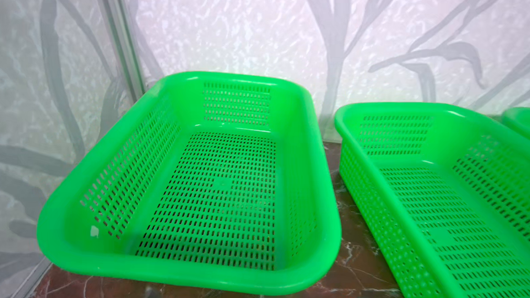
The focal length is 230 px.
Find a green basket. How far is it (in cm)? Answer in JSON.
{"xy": [197, 199], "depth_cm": 33.5}
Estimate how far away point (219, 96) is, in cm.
44.2
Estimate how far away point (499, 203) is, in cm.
33.3
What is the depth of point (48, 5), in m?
0.291
